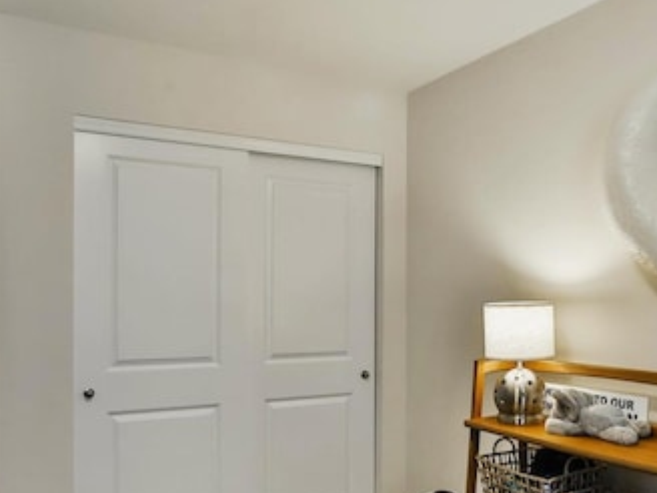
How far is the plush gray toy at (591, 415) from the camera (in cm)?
211.2
